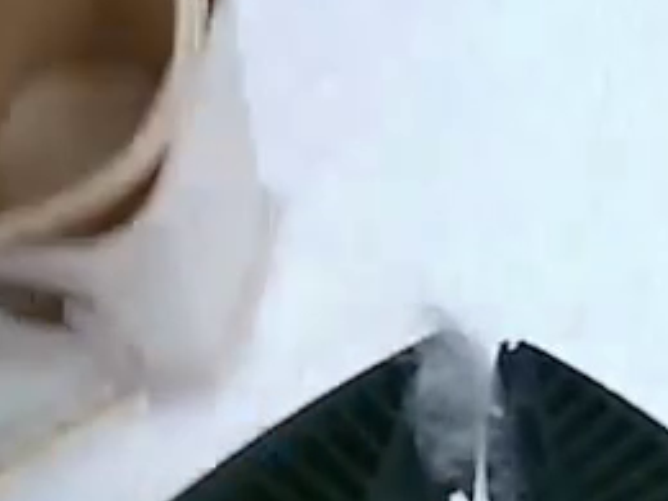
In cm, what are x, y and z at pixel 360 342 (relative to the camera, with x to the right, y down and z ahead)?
(0.8, 2.8, 35.5)

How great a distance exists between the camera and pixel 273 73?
1.247ft

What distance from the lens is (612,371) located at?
35.3 cm

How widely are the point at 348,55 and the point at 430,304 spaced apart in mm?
88

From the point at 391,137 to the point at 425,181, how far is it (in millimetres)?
18

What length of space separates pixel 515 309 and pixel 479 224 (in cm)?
3.0

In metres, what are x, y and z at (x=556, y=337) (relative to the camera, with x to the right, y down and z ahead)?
(0.068, 0.027, 0.355)

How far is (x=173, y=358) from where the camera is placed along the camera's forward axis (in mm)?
345

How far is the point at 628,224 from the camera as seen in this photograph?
365 mm

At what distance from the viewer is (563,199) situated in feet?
1.20

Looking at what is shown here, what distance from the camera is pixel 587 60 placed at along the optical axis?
0.38 meters

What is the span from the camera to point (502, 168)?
1.215 ft

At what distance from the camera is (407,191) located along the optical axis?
36.8cm

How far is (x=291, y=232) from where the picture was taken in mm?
365

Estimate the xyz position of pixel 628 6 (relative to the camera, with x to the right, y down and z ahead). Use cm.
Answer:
(10.0, -8.4, 38.5)
